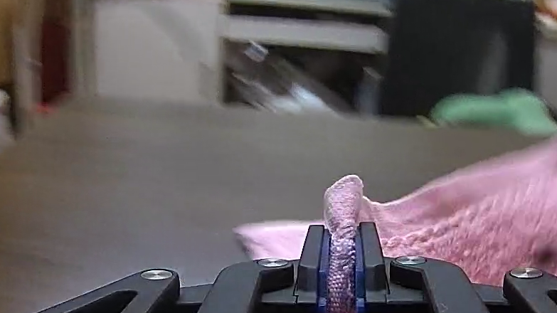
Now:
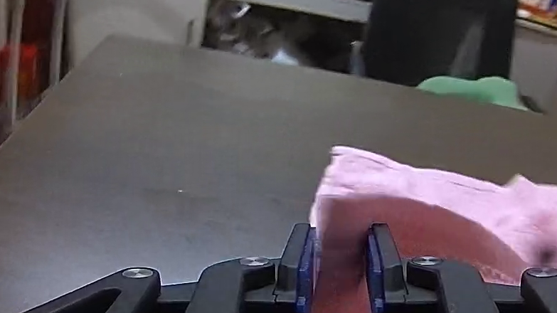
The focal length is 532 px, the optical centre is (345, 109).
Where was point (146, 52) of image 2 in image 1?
[104, 111]
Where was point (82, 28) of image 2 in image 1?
[103, 83]
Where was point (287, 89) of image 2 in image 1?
[237, 137]
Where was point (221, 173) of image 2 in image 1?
[117, 239]
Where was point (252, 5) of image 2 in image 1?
[268, 44]
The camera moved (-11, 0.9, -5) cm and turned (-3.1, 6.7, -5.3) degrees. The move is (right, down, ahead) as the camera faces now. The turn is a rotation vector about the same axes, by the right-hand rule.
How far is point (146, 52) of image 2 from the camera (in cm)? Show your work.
In image 1: (104, 111)
Lens distortion: too large to triangulate
Depth ≈ 58.0 cm
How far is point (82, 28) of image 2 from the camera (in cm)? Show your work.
In image 1: (103, 83)
Lens distortion: too large to triangulate
Depth ≈ 148.7 cm
